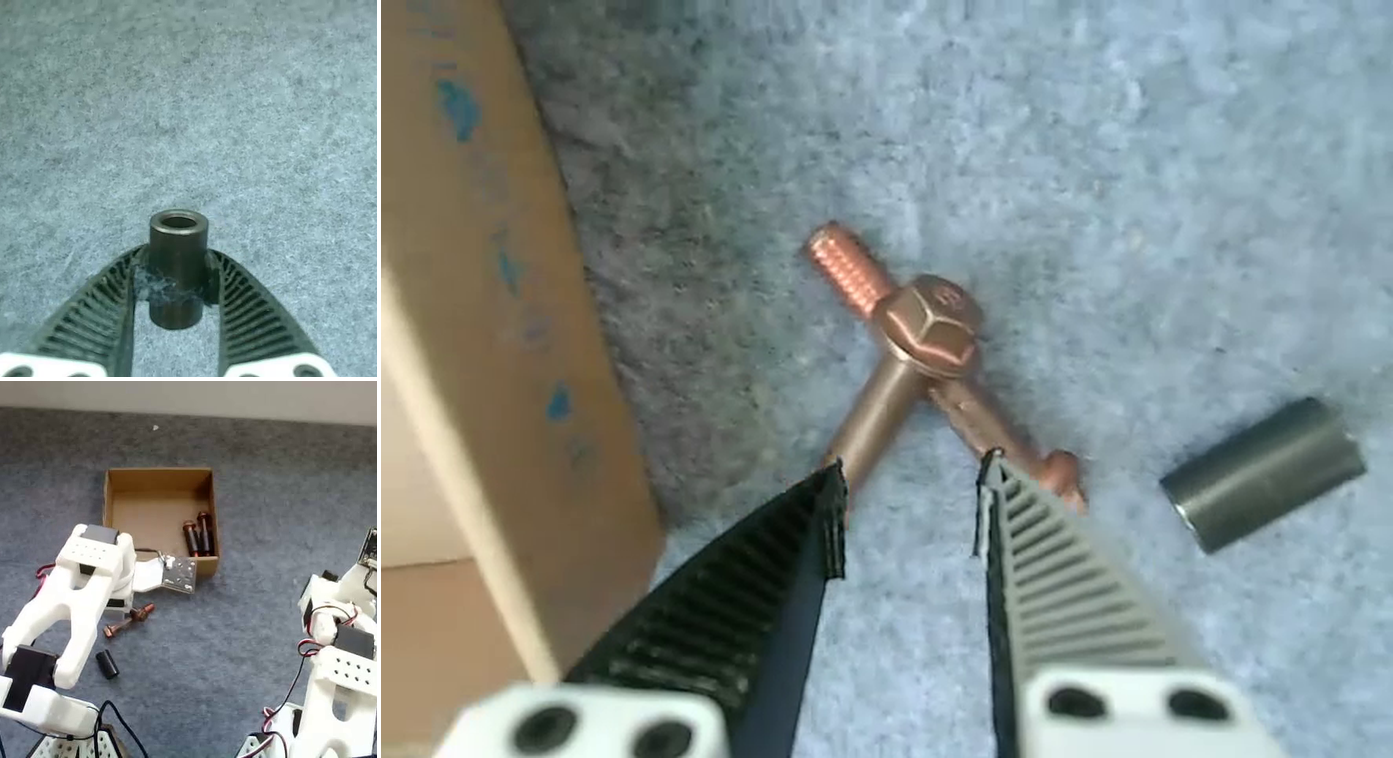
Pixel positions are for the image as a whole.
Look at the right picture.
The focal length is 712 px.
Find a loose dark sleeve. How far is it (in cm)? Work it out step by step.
Location: (1262, 473)
Edges: (1241, 432), (1286, 514)
Span in the image = sqrt((1286 - 1241)^2 + (514 - 432)^2) = 94 px
True span ≈ 1.8 cm
Distance from the camera = focal length * true span / span in the image = 712 * 1.8 / 94 = 13.6 cm
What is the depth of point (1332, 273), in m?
0.136
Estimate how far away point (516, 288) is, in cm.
11.0
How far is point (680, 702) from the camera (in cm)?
7.5
